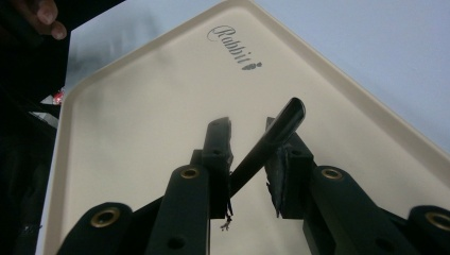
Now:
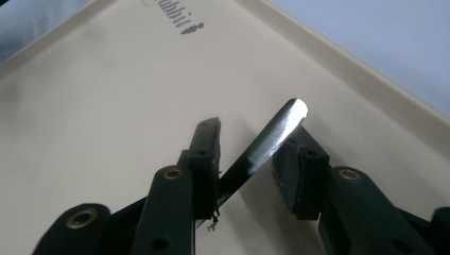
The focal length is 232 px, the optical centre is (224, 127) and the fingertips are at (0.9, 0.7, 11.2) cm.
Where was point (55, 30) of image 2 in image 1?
[134, 52]
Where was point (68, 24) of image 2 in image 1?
[144, 49]
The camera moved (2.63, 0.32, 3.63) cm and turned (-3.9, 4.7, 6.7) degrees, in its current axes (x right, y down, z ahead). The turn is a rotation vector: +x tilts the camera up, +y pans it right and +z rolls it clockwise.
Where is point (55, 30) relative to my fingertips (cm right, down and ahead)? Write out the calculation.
Match in image 1: (134, 52)
Lens distortion: small
With the camera's turn undone = (134, 52) rotated by (3.9, -4.7, -6.7) degrees = (99, 44)
Shift in x = 99 − 55 = 44 px
Pixels from centre = 99 − 224 = -125 px
Depth = (focal length × move right − pixels from centre × move ahead) / shift = (232 × 2.63 − (-125) × 3.63) / 44 = (610.16 − (-453.75)) / 44 = 1063.91 / 44 = 24.2 cm
Right of the camera ≈ -17.9 cm
Down from the camera ≈ -10.2 cm
Offset = (right, down, depth) − fingertips = (-17.9, -10.2, 24.2) − (0.9, 0.7, 11.2) = (-18.8, -10.9, 13.0) cm
Would the fingertips close on that exact spot? no
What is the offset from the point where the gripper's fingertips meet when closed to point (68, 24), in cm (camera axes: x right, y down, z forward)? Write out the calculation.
Match in image 1: (144, 49)
Lens distortion: small
With the camera's turn undone = (144, 49) rotated by (3.9, -4.7, -6.7) degrees = (110, 40)
Shift in x = 110 − 68 = 42 px
Pixels from centre = 110 − 224 = -114 px
Depth = (focal length × move right − pixels from centre × move ahead) / shift = (232 × 2.63 − (-114) × 3.63) / 42 = (610.16 − (-413.82)) / 42 = 1023.98 / 42 = 24.4 cm
Right of the camera ≈ -16.7 cm
Down from the camera ≈ -10.8 cm
Offset = (right, down, depth) − fingertips = (-16.7, -10.8, 24.4) − (0.9, 0.7, 11.2) = (-17.6, -11.5, 13.2) cm
Would the fingertips close on that exact spot? no
